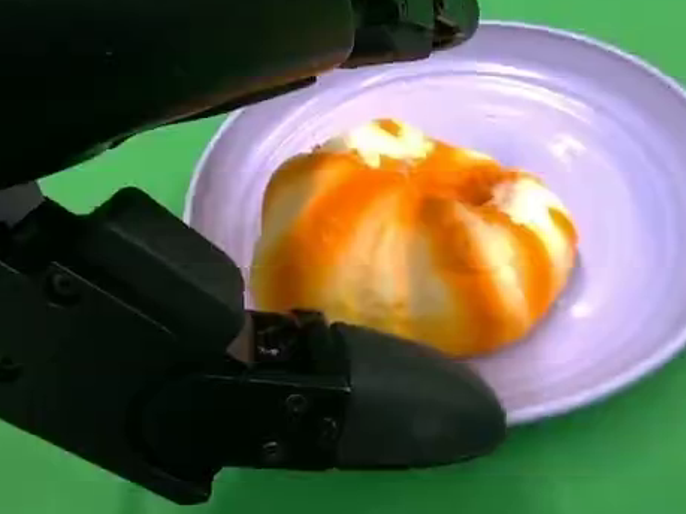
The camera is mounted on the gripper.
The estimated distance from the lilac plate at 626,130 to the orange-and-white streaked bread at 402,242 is 130 mm.
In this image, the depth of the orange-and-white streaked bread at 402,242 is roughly 171 mm.
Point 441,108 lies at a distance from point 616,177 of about 82 mm.
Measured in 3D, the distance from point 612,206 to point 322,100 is 133 mm.
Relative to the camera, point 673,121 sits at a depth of 226 mm.
